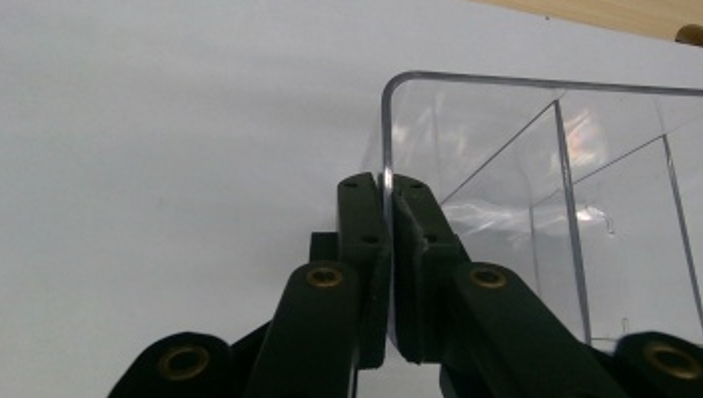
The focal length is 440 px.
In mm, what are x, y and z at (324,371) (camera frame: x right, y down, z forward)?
(-4, 22, 56)

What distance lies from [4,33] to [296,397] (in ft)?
0.72

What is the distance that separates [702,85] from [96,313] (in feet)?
1.18

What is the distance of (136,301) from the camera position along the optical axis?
173 millimetres

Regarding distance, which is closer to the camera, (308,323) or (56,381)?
(308,323)

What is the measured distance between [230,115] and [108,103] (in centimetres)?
5.2

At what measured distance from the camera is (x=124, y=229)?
0.18 meters

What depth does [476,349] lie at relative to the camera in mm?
66

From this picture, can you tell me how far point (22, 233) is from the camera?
0.17m

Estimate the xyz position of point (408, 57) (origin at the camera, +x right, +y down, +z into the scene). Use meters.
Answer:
(0.030, -0.074, 0.229)

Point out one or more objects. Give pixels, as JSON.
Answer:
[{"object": "box", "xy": [526, 169]}]

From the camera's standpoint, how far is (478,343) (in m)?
0.07

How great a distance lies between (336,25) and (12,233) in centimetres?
17.2

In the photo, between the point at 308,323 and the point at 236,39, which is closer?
the point at 308,323

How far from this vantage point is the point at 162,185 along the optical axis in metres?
0.19

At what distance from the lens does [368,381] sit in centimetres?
18.5

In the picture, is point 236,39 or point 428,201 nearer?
point 428,201

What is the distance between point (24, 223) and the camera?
0.17m
